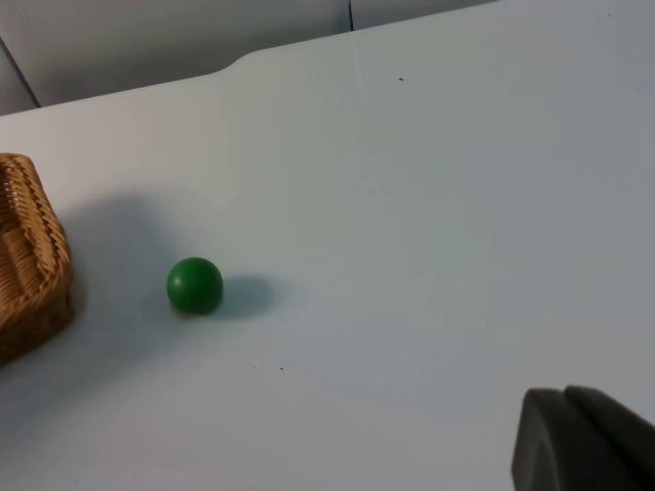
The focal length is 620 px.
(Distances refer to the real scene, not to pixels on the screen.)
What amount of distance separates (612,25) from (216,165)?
45.1 centimetres

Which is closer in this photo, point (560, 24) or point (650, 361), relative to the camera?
point (650, 361)

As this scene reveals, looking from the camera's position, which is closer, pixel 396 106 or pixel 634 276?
pixel 634 276

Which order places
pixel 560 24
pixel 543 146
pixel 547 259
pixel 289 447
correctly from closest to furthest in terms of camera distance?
pixel 289 447, pixel 547 259, pixel 543 146, pixel 560 24

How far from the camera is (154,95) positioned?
70.6 cm

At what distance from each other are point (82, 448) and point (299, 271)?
0.671 feet

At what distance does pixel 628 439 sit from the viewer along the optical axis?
0.10 metres

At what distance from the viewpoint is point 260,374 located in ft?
1.48

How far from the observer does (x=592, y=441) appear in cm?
9.7

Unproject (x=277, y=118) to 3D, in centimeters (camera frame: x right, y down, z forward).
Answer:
(-5.0, -15.2, 65.0)

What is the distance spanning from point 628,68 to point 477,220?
0.848 ft

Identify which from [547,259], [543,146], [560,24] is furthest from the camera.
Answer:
[560,24]

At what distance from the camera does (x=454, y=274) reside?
48.8cm

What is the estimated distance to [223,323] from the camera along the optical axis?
486 millimetres

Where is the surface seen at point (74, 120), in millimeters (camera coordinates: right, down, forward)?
(-278, -158, 695)

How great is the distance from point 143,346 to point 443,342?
228 millimetres

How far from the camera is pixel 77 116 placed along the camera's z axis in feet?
2.30

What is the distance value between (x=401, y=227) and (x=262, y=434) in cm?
20.9

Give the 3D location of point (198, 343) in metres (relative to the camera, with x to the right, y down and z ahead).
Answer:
(-0.098, 0.061, 0.478)

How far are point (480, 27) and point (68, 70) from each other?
0.49 metres

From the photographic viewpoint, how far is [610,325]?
44.0cm

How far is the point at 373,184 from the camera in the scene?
567 millimetres

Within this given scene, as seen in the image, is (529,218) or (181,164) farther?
(181,164)
